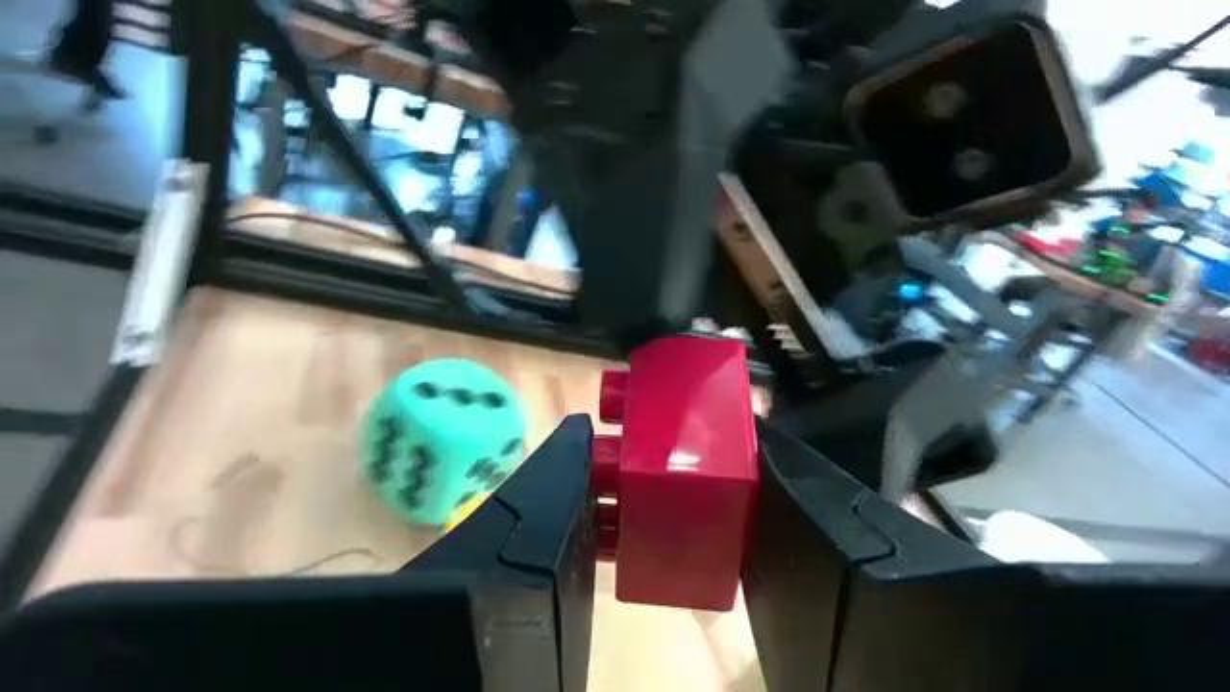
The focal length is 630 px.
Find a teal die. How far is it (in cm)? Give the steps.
Position in the image: (442, 441)
Endpoints: (372, 483), (510, 385)
Size in the image = √((510 − 372)² + (483 − 385)²) = 169 px
Actual size ≈ 10.9 cm
Distance = focal length × actual size ÷ size in the image = 630 × 10.9 ÷ 169 = 40.6 cm
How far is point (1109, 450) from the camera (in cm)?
347.7
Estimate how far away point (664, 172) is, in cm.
10.1
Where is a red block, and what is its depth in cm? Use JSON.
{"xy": [685, 471], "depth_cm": 8.5}
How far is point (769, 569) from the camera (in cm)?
8.1
